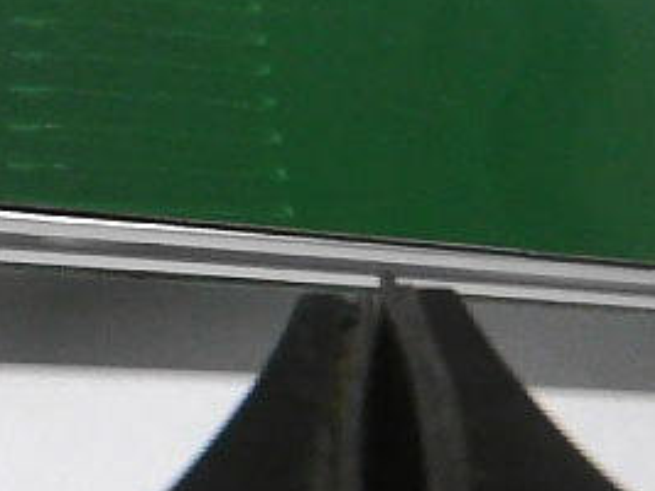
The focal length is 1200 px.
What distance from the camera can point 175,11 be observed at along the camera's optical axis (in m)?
0.39

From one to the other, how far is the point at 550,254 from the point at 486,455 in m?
0.29

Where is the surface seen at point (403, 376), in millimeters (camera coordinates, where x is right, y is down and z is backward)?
(7, 12, -110)

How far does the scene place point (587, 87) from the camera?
1.413 ft

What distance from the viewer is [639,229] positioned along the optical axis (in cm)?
39.2

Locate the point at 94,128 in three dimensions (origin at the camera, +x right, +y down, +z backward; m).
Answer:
(-0.068, -0.034, -0.351)

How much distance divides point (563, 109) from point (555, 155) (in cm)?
2.5

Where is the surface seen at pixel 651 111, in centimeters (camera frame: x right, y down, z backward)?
(11.8, -4.8, -43.3)

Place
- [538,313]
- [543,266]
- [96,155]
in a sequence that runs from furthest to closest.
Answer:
[538,313], [543,266], [96,155]

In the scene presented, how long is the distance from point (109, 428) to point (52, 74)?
4.23 inches

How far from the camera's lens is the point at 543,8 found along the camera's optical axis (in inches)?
17.86

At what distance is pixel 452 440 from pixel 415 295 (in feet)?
0.10

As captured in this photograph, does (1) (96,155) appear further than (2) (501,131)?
No

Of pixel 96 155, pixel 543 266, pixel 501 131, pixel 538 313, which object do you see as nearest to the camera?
pixel 96 155

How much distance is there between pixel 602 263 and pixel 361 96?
0.308ft

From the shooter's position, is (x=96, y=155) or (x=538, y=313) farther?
(x=538, y=313)

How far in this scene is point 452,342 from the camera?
0.365ft

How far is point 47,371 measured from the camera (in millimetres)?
381

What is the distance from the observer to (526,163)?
1.301 ft

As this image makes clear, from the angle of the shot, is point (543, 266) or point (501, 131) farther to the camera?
point (501, 131)

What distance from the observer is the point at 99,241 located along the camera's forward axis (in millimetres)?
336

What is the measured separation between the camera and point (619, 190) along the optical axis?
401 millimetres

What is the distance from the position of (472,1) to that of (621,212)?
102 millimetres
